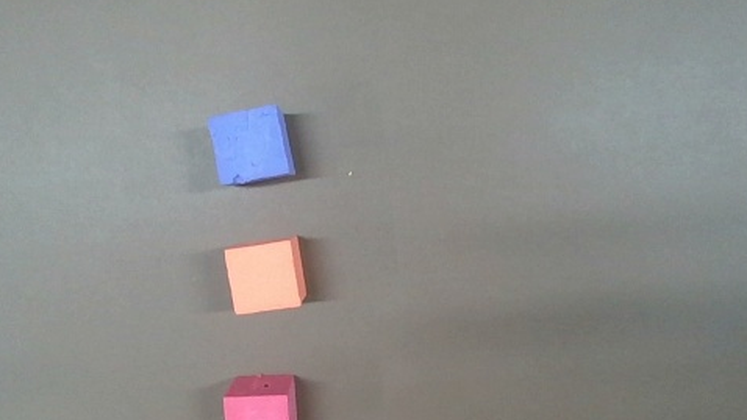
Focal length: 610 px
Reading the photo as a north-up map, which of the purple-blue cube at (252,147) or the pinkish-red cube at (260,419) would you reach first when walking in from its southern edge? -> the pinkish-red cube
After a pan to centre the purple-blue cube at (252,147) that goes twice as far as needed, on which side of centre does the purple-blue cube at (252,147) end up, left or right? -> right
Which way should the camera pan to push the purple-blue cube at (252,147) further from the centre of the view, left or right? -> right
